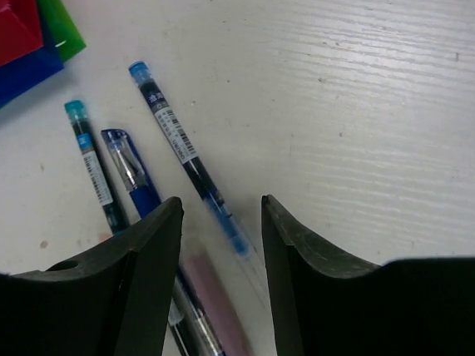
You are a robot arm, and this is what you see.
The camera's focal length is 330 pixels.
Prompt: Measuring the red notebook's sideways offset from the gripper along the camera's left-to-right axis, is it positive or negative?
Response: Negative

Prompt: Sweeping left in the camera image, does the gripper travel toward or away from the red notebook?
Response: Toward

